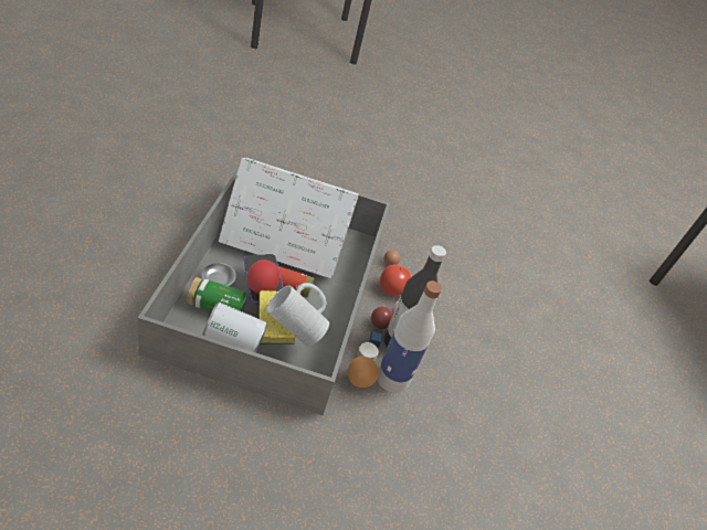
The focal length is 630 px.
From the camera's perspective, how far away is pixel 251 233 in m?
1.53

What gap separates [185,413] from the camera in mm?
1231

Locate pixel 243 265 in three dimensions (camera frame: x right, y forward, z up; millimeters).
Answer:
(-269, 1543, -1)

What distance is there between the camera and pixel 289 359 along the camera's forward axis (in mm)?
1374

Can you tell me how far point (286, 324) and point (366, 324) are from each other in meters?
0.27

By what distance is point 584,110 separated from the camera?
8.478 ft

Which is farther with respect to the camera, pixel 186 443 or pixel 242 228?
pixel 242 228

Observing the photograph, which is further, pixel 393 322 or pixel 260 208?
pixel 260 208

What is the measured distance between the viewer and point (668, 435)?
146.1cm

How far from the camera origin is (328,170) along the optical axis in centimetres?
190.3

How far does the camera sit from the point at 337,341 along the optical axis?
143.8 centimetres

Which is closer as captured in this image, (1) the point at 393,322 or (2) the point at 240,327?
(2) the point at 240,327

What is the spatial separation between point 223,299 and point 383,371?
38.1cm

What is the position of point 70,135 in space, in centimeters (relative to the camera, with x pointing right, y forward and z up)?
(-78.7, 175.4, 36.1)

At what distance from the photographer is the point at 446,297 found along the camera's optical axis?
1.62 m

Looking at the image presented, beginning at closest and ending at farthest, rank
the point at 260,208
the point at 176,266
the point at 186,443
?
the point at 186,443
the point at 176,266
the point at 260,208

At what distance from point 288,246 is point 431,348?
41.9 centimetres

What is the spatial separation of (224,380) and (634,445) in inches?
36.20

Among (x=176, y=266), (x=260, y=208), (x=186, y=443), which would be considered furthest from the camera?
(x=260, y=208)

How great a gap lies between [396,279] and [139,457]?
700mm

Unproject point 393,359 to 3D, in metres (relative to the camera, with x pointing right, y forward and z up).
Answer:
(0.084, 1.311, -0.196)

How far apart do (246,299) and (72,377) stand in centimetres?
40.6

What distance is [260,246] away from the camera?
1534 mm
